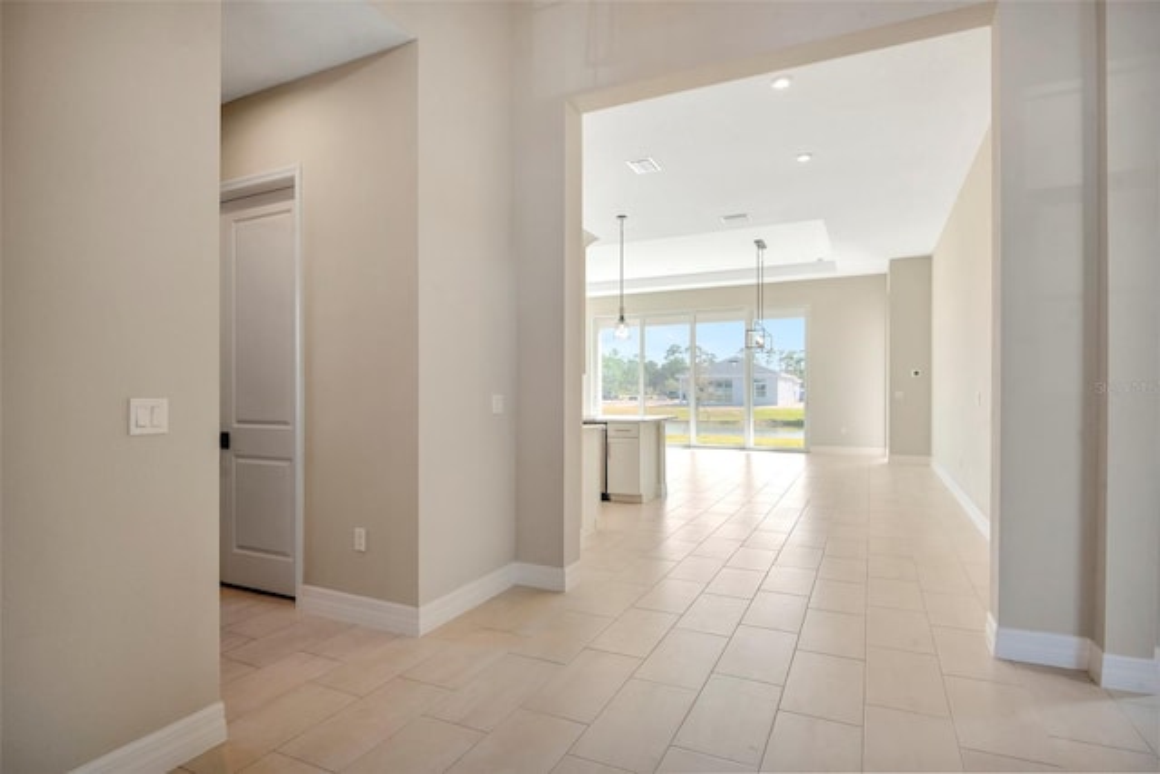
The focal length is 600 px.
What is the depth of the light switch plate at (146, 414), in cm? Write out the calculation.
Edge pixels: (128, 416), (168, 416)
Actual size: about 12.4 cm
Size in the image = 168 - 128 = 40 px
Depth = focal length * actual size / size in the image = 600 * 12.4 / 40 = 186.0 cm
